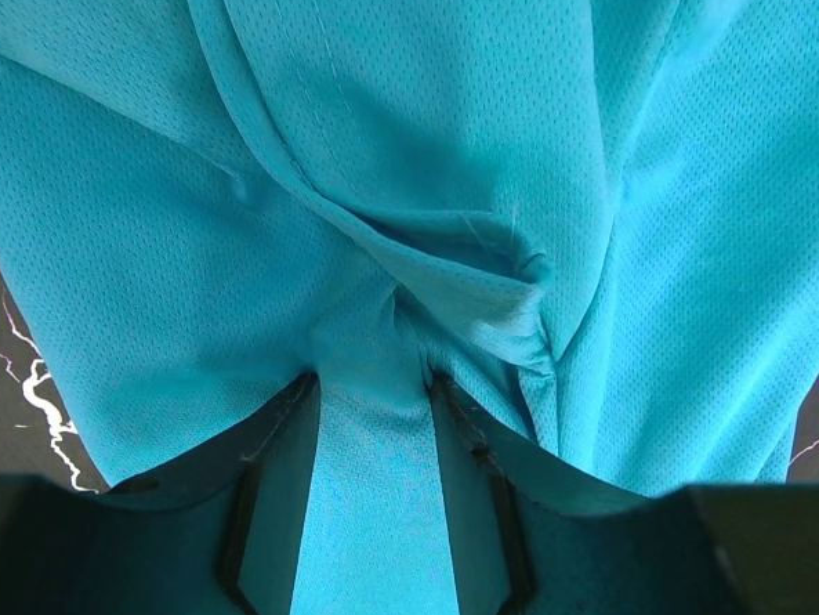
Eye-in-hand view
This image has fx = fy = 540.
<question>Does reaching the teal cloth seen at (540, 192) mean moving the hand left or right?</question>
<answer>Right</answer>
